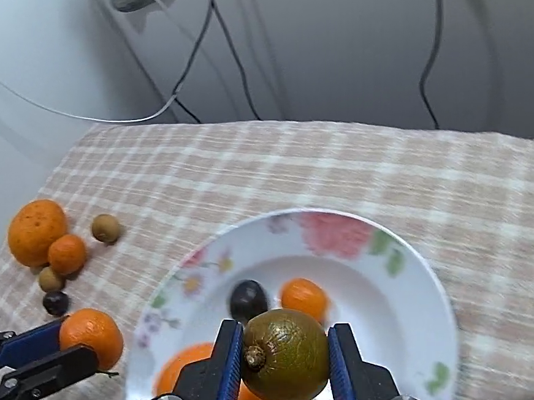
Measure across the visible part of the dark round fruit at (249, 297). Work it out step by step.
Physical size: about 2.4 cm
Edges: (229, 310), (263, 290)
Apparent size = sqrt((263 - 229)^2 + (310 - 290)^2) = 39 px
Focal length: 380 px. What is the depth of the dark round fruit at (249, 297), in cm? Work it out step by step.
Distance = focal length * physical size / apparent size = 380 * 2.4 / 39 = 23.4 cm
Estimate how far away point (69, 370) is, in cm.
16.0
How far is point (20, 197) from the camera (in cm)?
44.5
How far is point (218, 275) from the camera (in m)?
0.233
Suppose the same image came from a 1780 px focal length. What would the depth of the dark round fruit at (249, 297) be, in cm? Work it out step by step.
Distance = focal length * physical size / apparent size = 1780 * 2.4 / 39 = 109.5 cm
